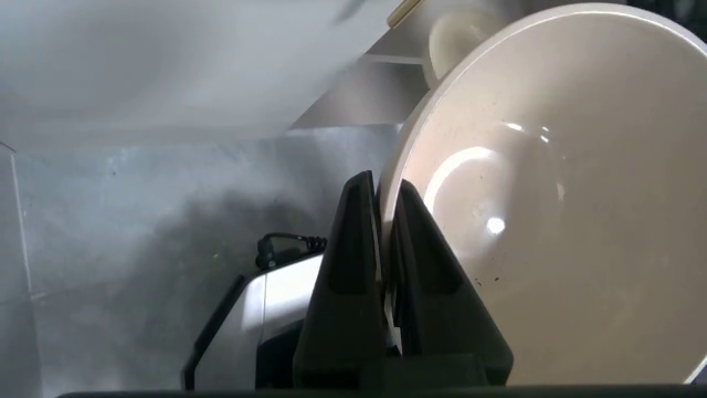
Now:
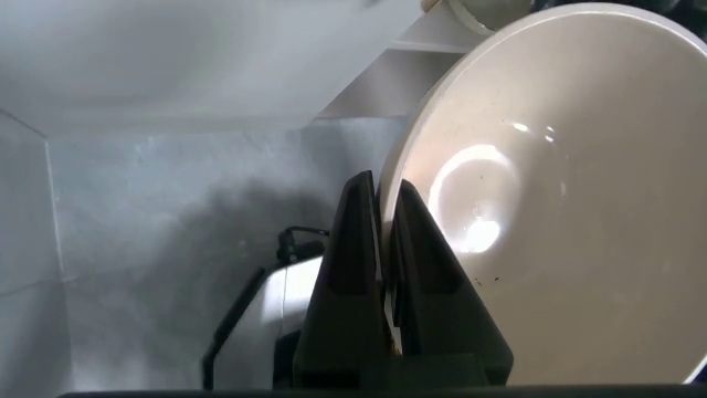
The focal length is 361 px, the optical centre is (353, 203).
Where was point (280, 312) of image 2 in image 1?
[260, 319]
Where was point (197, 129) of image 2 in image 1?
[172, 141]
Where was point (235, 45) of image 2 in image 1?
[214, 58]
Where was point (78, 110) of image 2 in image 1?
[52, 122]
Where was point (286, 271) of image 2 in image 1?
[266, 277]
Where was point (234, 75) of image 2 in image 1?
[212, 87]
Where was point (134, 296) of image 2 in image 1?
[108, 311]
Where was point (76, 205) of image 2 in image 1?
[46, 219]
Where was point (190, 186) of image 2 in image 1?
[165, 197]
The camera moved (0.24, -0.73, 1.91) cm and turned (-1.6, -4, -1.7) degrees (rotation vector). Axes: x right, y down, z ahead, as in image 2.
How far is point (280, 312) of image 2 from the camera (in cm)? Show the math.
In image 1: (260, 319)
Lens distortion: small
With the camera's turn undone = (260, 319) rotated by (1.6, 4, 1.7) degrees = (284, 304)
Parallax in y = 304 - 312 = -8 px, too small to triangulate
Depth ~ 51.8 cm
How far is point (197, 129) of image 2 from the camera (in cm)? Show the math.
In image 1: (172, 141)
Lens distortion: small
With the camera's turn undone = (172, 141) rotated by (1.6, 4, 1.7) degrees = (204, 128)
Parallax in x = 204 - 197 = 7 px, too small to triangulate
Depth ~ 59.9 cm
